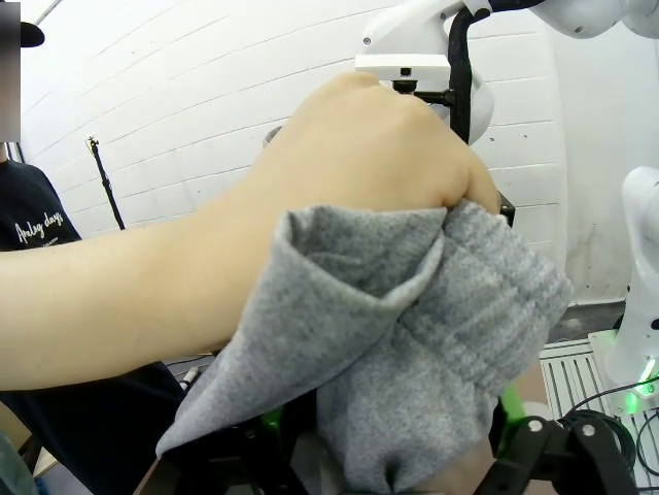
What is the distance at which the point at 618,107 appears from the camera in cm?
115.3

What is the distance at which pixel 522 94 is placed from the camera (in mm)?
1292

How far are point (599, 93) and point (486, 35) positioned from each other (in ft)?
1.77

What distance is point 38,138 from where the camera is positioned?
2009mm

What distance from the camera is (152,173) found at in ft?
6.25

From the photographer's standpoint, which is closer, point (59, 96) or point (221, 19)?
point (221, 19)

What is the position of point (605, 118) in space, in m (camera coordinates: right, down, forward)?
(1.172, -0.570, 1.198)

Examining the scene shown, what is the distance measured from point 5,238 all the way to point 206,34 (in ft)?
4.89

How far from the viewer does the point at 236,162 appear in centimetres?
175.2

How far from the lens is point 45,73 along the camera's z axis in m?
1.71

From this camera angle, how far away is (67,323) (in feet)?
0.45

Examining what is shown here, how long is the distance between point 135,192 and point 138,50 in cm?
83.8

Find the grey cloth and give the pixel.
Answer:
(431, 339)

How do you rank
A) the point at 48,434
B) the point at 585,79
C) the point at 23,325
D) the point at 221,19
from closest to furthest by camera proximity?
the point at 23,325 → the point at 48,434 → the point at 585,79 → the point at 221,19

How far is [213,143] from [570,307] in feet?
6.55

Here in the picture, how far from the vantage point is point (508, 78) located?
128.3cm

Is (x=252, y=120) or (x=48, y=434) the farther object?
(x=252, y=120)

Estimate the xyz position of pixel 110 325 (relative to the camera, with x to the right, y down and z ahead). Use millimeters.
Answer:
(-93, 31, 139)
